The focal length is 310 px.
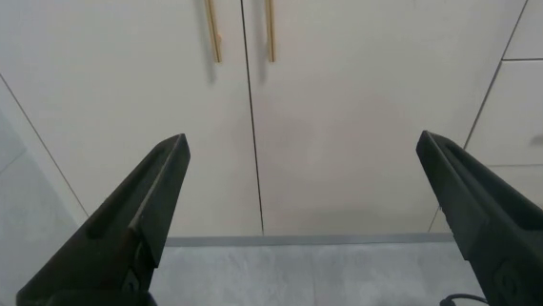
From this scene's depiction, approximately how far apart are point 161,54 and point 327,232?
515mm

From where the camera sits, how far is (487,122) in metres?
0.541

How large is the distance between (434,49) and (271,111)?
271 millimetres

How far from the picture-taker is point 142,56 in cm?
46.9

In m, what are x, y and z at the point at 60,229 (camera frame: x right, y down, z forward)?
(-0.441, 0.159, 0.655)

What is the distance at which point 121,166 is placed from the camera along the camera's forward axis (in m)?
0.600

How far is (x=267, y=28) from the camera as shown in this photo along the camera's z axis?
1.377 feet

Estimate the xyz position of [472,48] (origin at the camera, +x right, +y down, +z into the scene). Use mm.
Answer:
(307, -160, 461)

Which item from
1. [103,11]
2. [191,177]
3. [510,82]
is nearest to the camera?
[103,11]

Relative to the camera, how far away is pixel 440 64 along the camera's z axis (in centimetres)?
47.7

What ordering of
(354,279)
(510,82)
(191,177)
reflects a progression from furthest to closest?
(354,279) → (191,177) → (510,82)

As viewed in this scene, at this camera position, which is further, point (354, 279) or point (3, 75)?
point (354, 279)

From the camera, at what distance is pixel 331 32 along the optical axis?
1.468ft

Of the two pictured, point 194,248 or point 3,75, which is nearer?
point 3,75

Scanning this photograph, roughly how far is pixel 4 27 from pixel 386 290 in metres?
0.852

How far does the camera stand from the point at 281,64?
0.477 meters

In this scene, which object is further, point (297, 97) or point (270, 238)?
point (270, 238)

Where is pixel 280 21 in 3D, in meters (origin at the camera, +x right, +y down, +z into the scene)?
(0.013, -0.184, 0.437)

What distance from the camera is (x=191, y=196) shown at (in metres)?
0.651

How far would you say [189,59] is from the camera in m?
0.472

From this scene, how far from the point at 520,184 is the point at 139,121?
769 mm

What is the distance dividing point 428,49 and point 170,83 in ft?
1.316

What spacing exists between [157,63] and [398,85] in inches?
14.97
